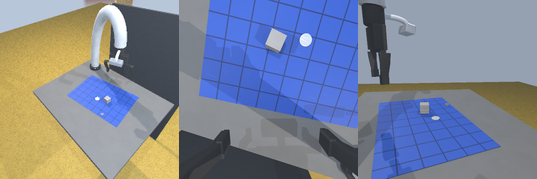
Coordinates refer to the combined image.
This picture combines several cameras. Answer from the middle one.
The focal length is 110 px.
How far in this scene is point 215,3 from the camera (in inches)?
8.45

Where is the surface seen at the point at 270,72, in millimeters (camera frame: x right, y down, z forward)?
(5, -37, 241)

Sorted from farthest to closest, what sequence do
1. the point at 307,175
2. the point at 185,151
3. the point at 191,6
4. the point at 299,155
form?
1. the point at 307,175
2. the point at 185,151
3. the point at 299,155
4. the point at 191,6

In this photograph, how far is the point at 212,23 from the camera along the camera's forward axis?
0.221 m

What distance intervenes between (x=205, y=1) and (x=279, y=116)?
278 millimetres

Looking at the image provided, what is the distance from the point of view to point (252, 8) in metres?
0.217

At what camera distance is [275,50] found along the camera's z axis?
0.220 m

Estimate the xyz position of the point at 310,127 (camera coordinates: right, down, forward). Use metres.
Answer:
(0.102, 0.090, 0.269)

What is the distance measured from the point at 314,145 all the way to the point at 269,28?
0.952 feet

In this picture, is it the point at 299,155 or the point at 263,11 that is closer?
the point at 263,11

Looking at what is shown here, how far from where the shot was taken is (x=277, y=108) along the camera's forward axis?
0.257 meters

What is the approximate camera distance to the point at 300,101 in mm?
255

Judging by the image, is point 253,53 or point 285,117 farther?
point 285,117

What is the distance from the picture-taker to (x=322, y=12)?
221 mm

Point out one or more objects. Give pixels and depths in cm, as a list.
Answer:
- coin (305, 40): 22.8 cm
- cube (275, 40): 20.2 cm

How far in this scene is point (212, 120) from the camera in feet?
0.856

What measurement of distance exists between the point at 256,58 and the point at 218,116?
15.7cm

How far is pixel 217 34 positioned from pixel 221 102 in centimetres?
14.3
